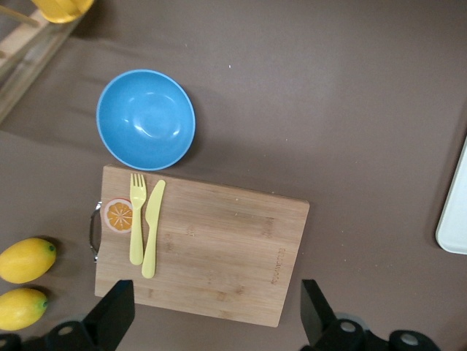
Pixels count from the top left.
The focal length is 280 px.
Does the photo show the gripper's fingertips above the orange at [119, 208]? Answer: no
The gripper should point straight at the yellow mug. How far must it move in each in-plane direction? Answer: left by 198 mm and up by 241 mm
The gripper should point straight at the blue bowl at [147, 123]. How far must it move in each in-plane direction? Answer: left by 121 mm and up by 120 mm
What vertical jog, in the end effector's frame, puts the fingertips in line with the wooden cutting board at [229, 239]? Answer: down by 63 mm
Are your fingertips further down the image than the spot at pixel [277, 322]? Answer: no
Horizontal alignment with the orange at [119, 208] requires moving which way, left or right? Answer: left
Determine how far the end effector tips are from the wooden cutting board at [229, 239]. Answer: 299 mm
